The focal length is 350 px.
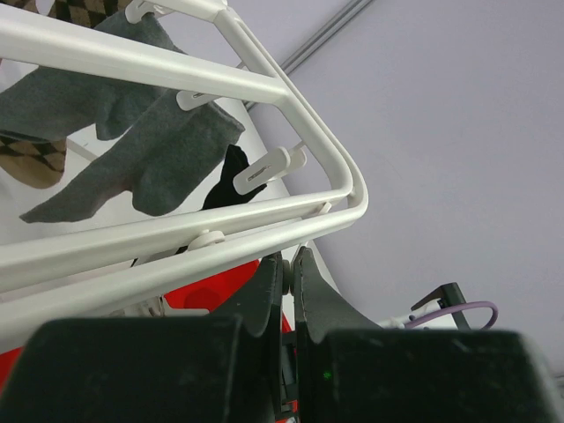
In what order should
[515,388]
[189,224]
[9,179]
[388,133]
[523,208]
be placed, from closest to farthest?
[515,388] → [189,224] → [9,179] → [523,208] → [388,133]

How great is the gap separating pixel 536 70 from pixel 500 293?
19.99 inches

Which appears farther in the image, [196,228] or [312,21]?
[312,21]

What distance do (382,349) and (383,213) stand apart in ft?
3.05

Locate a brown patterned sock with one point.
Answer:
(31,159)

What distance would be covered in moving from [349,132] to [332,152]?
79.9 centimetres

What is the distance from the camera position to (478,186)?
0.81 meters

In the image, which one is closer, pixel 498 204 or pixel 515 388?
pixel 515 388

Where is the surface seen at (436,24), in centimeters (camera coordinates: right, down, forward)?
(36.7, -45.9, 83.3)

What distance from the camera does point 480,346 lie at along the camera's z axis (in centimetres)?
3.2

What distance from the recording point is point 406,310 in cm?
91.4

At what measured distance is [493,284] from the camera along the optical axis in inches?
31.77

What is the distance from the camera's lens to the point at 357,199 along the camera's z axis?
7.23 inches

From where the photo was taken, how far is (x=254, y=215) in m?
0.13

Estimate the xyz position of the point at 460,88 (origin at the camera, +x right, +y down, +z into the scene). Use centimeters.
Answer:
(41.6, -29.5, 81.6)

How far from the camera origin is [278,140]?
108.4cm

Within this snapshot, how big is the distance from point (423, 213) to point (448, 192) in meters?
0.08

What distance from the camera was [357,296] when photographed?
986mm
